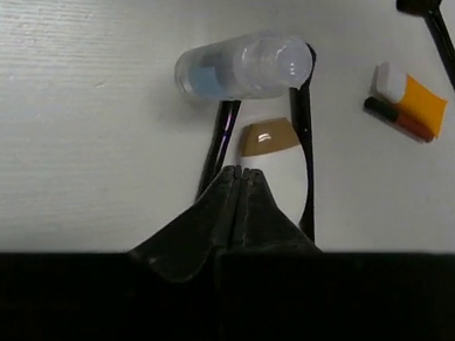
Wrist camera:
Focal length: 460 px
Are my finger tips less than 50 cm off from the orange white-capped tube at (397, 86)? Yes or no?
Yes
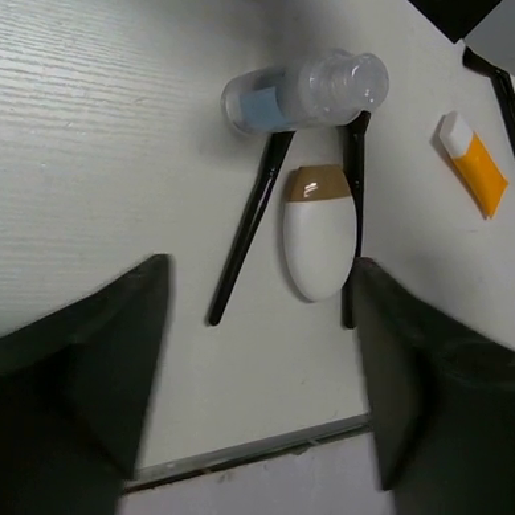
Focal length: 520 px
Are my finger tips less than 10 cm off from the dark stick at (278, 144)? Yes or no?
No
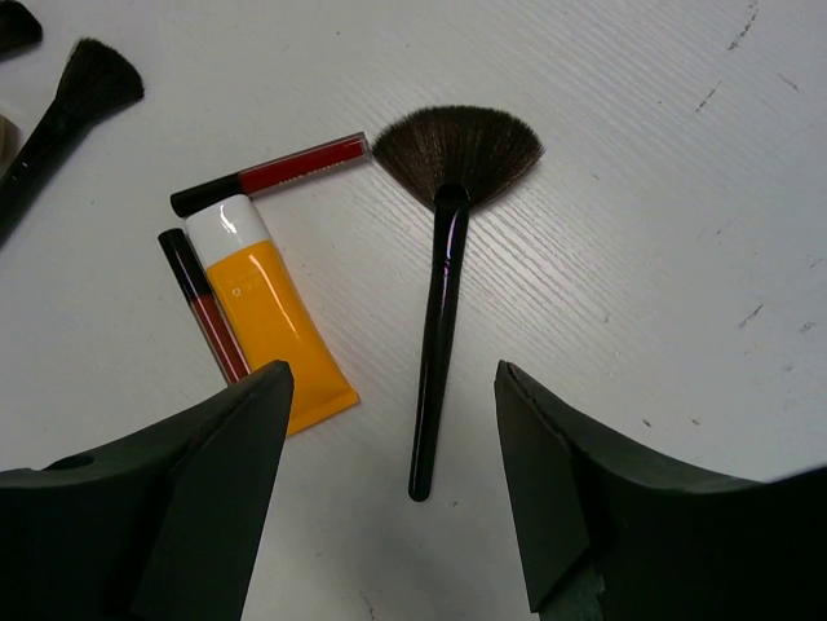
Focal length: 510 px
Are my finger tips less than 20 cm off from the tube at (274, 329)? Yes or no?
Yes
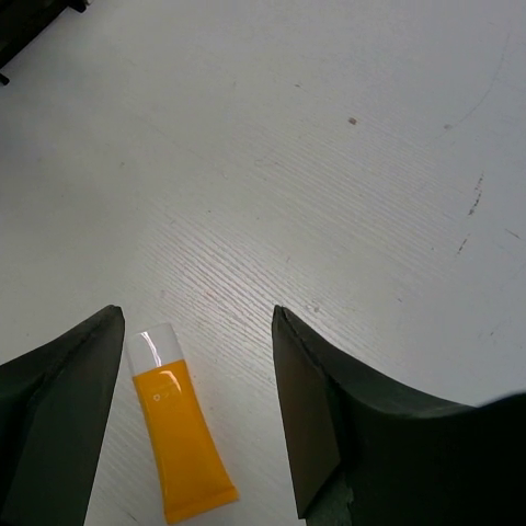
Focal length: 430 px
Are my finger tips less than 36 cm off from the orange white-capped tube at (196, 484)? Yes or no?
Yes
